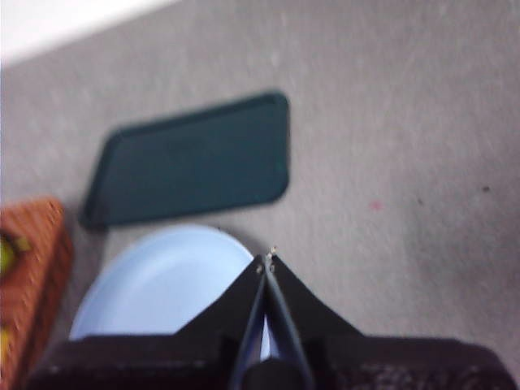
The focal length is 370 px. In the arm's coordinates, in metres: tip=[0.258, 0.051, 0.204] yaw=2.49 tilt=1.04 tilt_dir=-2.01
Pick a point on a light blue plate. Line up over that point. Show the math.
Light blue plate: at (165, 279)
Spot straight below the gripper: (346, 371)
Error right in the picture ≈ -0.176 m
Error up in the picture ≈ 0.095 m
Picture right, in the arm's axes = (cos(yaw), sin(yaw)) = (cos(2.49), sin(2.49)) = (-0.795, 0.606)
Picture up, in the arm's axes = (-sin(yaw), cos(yaw)) = (-0.606, -0.795)
Move = error right × picture right + error up × picture up = -0.176 × (-0.795, 0.606) + 0.095 × (-0.606, -0.795) = (0.082, -0.182) m
Target = tip + move = (0.258, 0.051) + (0.082, -0.182) = (0.340, -0.131) m
Length of the move = √(0.082² + (-0.182)²) = 0.200 m
Lined up already (within 0.02 m)? 0.200 ≥ 0.02, so no
